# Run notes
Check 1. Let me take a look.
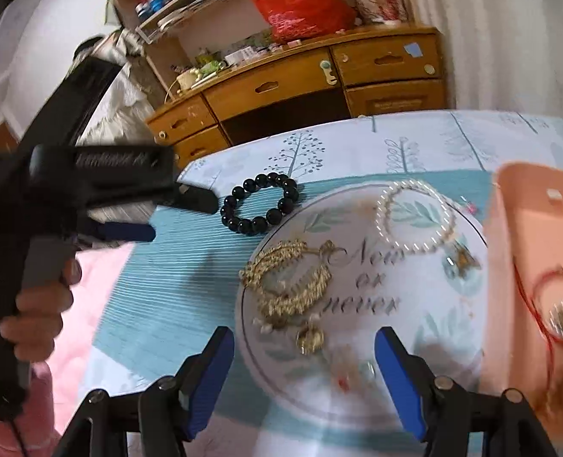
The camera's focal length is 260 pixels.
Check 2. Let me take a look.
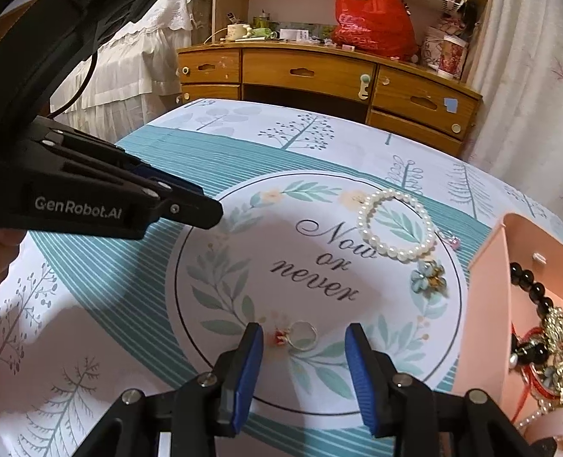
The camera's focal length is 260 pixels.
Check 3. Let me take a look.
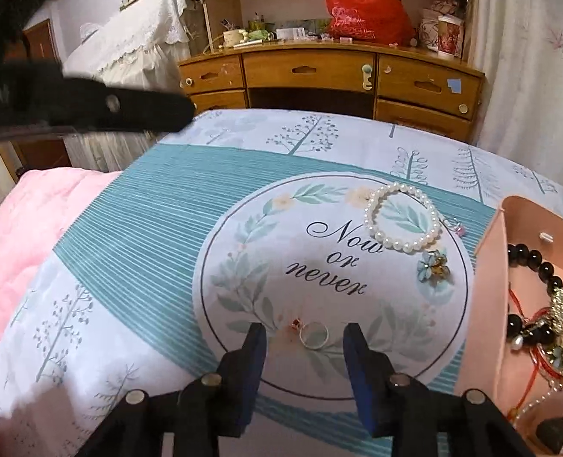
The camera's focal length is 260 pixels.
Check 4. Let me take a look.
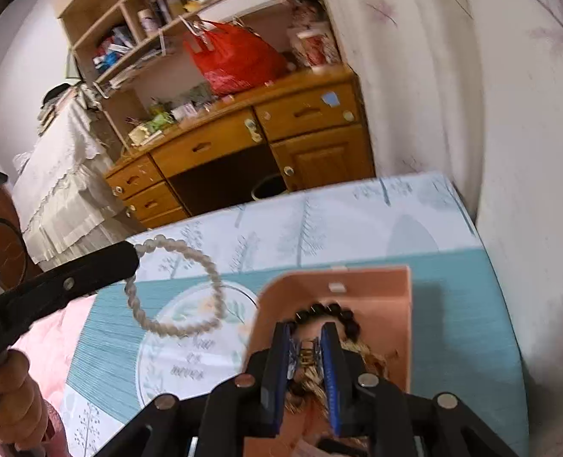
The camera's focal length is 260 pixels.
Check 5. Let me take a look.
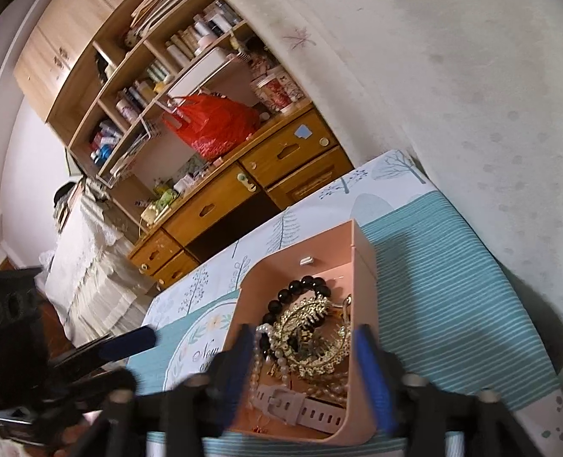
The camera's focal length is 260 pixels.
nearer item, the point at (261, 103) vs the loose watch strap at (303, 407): The loose watch strap at (303, 407).
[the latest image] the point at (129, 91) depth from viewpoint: 1.132 metres.
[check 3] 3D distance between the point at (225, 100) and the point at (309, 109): 0.375 metres.
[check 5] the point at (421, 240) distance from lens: 0.222 metres.
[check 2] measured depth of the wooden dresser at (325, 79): 0.794 metres.
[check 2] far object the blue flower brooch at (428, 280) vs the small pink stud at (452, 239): The small pink stud.
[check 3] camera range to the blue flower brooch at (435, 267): 0.150 metres.
